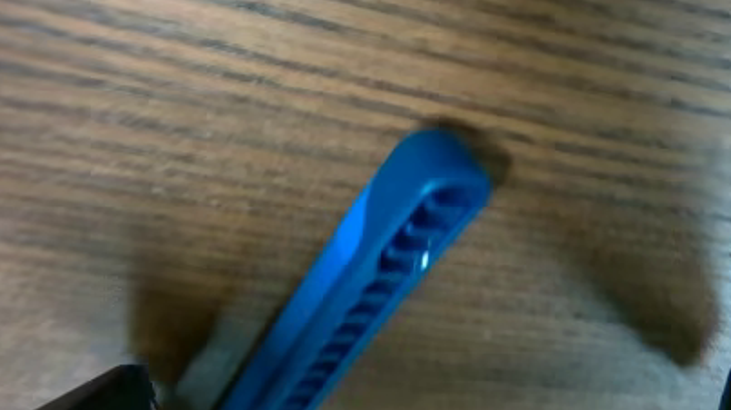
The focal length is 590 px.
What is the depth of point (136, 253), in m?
0.083
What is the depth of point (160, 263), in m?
0.085
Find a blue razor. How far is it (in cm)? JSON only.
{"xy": [421, 202], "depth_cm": 6.8}
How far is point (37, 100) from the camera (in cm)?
7.1
